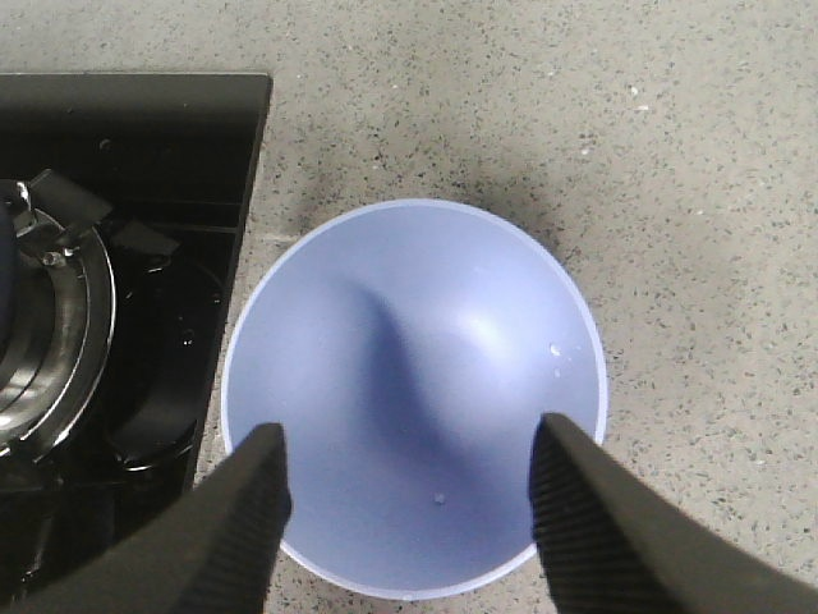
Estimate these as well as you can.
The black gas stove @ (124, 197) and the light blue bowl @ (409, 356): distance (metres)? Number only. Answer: 0.199
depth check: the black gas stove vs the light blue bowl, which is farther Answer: black gas stove
